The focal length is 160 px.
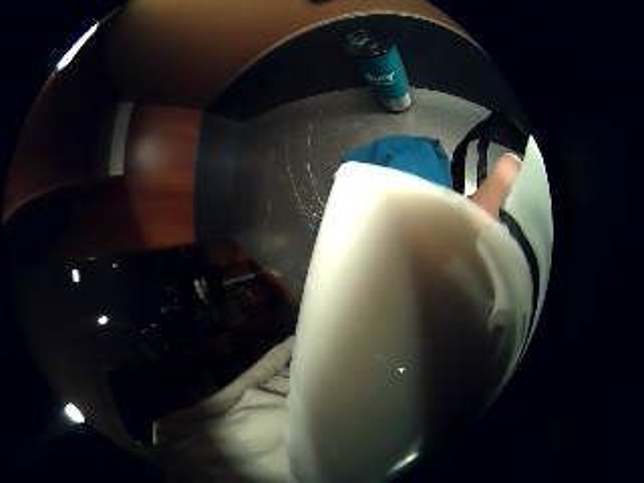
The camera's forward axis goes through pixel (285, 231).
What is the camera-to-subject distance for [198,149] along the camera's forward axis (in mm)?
635

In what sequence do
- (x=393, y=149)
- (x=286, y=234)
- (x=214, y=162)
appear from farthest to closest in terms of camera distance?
(x=214, y=162), (x=286, y=234), (x=393, y=149)

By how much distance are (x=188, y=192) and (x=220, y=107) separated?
1.387 ft

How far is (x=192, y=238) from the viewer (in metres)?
0.767

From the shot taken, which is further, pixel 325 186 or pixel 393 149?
pixel 325 186

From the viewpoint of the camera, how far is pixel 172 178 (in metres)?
0.600

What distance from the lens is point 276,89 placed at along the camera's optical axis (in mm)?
383

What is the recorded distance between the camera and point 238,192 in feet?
2.565

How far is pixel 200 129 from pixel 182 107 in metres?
0.143

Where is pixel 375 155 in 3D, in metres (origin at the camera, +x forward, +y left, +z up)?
(0.300, -0.202, 0.169)

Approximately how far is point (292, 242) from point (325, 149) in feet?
1.021

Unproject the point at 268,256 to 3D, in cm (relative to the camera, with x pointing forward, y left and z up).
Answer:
(64.4, 7.1, -10.7)

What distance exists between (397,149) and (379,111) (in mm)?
125

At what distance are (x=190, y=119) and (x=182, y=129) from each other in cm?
6.1

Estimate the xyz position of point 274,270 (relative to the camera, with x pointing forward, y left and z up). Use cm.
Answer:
(62.4, 4.5, -16.2)

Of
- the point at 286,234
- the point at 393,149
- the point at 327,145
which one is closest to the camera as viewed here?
the point at 393,149

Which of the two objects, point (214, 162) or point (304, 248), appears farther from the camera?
point (214, 162)

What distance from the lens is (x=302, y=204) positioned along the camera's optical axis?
0.483 m

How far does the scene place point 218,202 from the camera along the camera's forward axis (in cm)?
80.6

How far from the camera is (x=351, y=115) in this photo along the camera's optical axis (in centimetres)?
32.7

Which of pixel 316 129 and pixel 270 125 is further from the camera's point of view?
pixel 270 125

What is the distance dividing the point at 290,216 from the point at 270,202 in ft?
0.394

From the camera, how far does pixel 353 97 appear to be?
310mm
